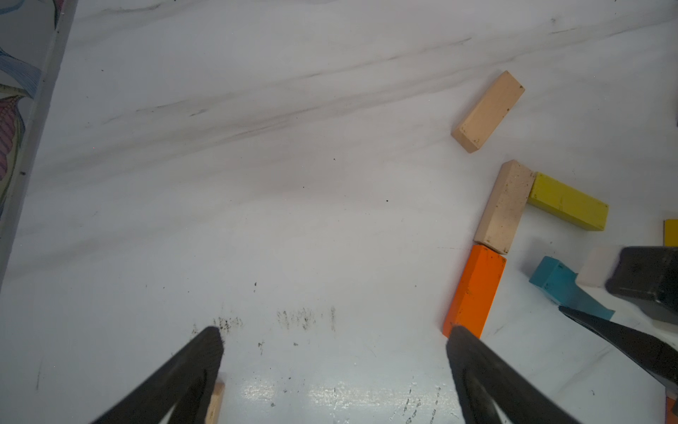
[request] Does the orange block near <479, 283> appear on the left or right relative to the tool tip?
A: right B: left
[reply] A: right
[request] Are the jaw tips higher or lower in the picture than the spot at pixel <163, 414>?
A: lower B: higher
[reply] B: higher
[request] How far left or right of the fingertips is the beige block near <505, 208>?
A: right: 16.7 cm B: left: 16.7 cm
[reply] A: right: 16.7 cm
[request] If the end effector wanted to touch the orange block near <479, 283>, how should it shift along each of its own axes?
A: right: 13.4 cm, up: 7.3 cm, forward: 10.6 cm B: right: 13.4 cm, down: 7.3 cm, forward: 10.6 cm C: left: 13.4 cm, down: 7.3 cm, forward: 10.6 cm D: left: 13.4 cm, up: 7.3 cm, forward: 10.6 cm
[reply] B: right: 13.4 cm, down: 7.3 cm, forward: 10.6 cm
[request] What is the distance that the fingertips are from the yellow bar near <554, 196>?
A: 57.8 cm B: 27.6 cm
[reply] B: 27.6 cm
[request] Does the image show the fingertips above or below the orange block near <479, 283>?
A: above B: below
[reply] B: below
